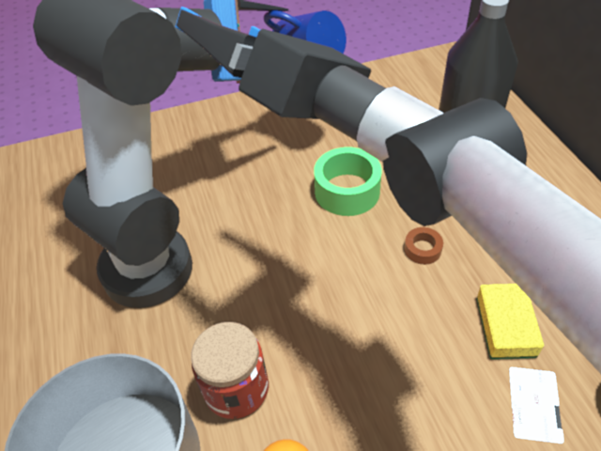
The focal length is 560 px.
From the camera's point of view, which is nearer: the surface at (102, 102) or the sponge at (508, 322)?
Options: the surface at (102, 102) | the sponge at (508, 322)
the surface at (102, 102)
Say whether the jar at (230, 369) sits closer to the lens than the surface at (373, 183) does.
Options: Yes | No
Yes
Now determine: the card at (535, 405) or the surface at (524, 270), which is farther from the camera?
Options: the surface at (524, 270) | the card at (535, 405)
the card at (535, 405)
What depth would a depth sensor at the camera report for the surface at (32, 40)?
Options: 2.518 m | 1.328 m
2.518 m
If I'm looking through this camera, how far away is the surface at (95, 380)?
Options: 2.619 m | 0.639 m | 1.023 m | 1.637 m
0.639 m
